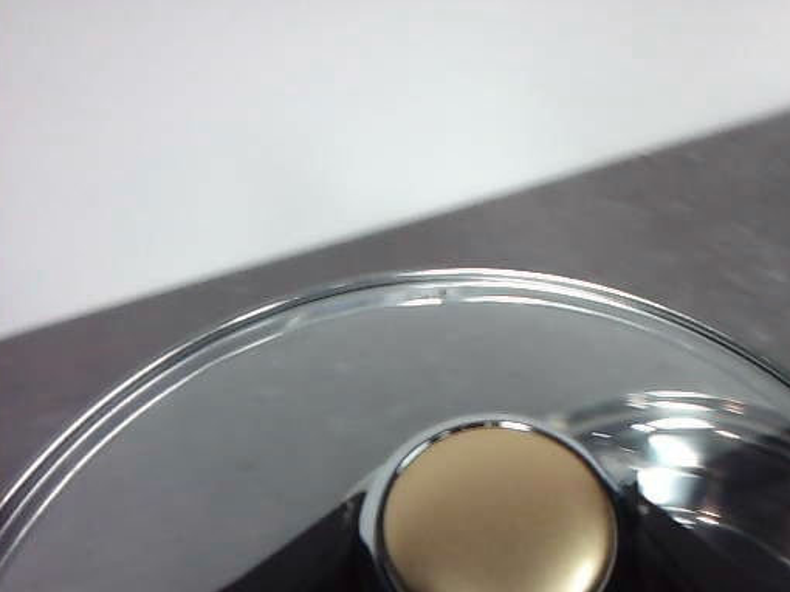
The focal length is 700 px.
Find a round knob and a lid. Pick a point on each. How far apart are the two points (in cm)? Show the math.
Round knob: pixel (499, 524), depth ≈ 10.4 cm
Lid: pixel (494, 422), depth ≈ 11.4 cm
Offset across the image ≈ 1.4 cm
Depth offset = 11.4 - 10.4 = 1.0 cm
Straight-line distance = √(offset across the image² + depth offset²) = √(1.4² + 1.0²) = 1.7 cm
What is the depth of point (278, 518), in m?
0.16
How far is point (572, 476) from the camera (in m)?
0.11
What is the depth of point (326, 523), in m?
0.12
